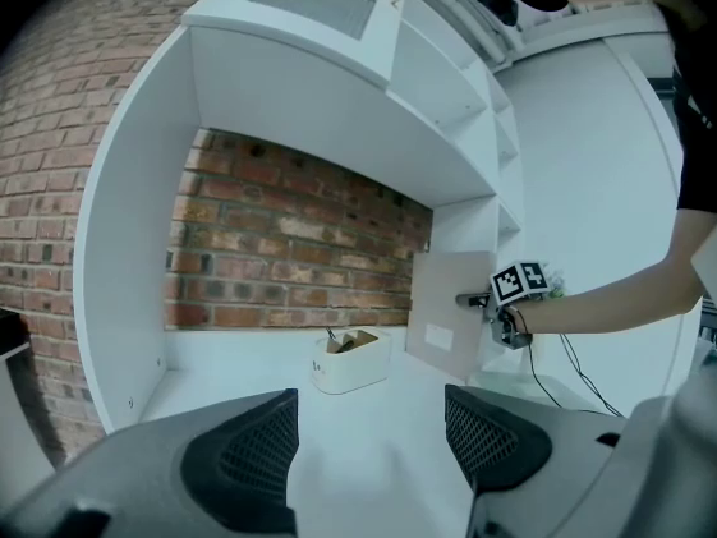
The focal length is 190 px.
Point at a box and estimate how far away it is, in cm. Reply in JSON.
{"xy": [358, 367], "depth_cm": 36.3}
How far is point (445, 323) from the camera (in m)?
0.507
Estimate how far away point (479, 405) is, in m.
0.063
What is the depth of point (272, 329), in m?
0.465
